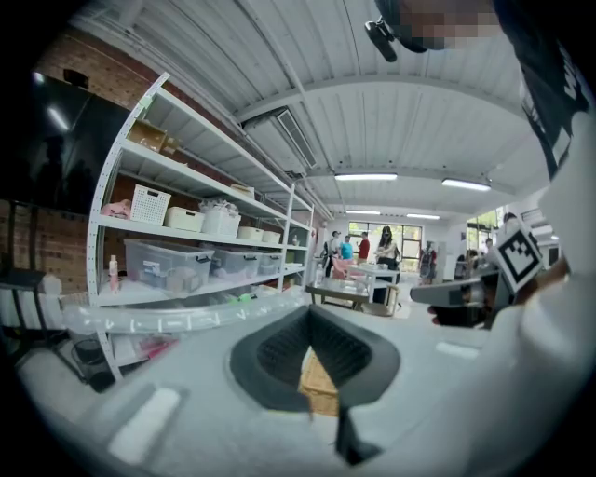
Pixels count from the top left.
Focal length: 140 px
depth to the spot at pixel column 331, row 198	4.457 m.
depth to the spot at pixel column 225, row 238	1.079 m.
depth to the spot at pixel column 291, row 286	2.515 m.
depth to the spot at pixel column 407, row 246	4.692 m.
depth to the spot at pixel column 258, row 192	2.133 m.
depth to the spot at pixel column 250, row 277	1.386 m.
